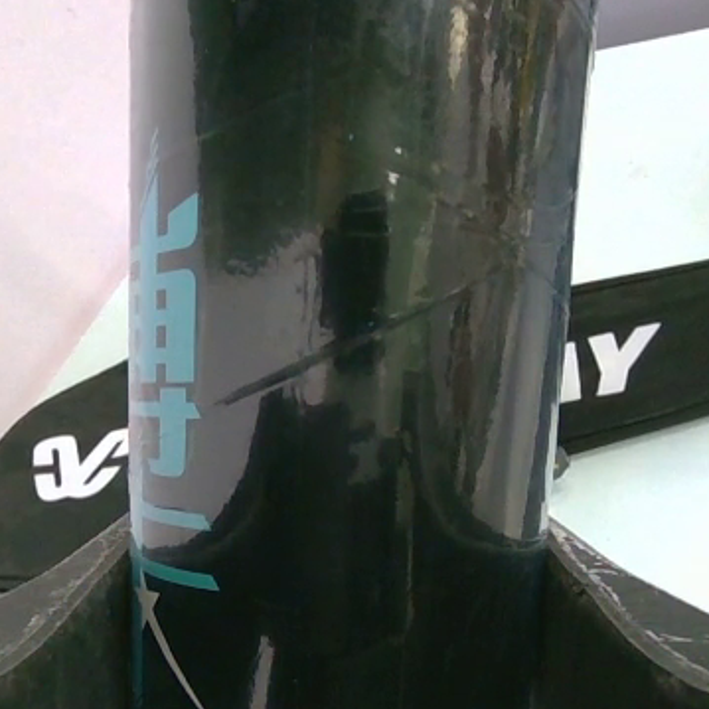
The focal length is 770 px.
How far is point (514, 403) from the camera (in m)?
0.10
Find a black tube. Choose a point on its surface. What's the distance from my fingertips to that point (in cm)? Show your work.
Where the fingertips would meet: at (340, 528), depth ≈ 14.9 cm
Black tube: at (358, 123), depth ≈ 9.2 cm
Ahead = object depth − fingertip depth = 9.2 − 14.9 = -5.7 cm
Right of the fingertips ≈ 0.3 cm
Down from the fingertips ≈ -5.5 cm
Straight-line distance = √(ahead² + right² + down²) = √((-5.7)² + 0.3² + (-5.5)²) = 7.9 cm
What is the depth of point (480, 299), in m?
0.10
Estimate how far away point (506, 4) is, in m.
0.09
